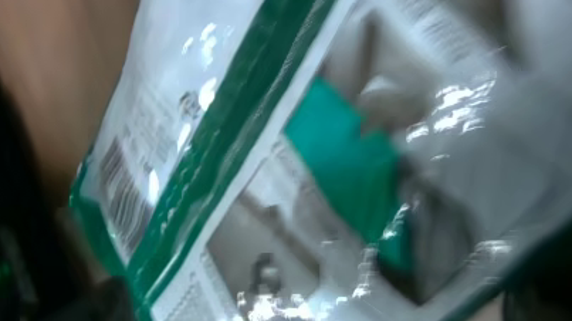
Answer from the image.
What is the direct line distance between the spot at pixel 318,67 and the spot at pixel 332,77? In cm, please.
Close to 0.5 cm.
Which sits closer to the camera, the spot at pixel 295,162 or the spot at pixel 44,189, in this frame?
The spot at pixel 295,162 is nearer.
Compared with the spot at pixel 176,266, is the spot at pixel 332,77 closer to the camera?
Yes.
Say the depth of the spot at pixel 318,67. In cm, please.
It's about 9.9 cm away.
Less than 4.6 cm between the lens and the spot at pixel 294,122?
No.
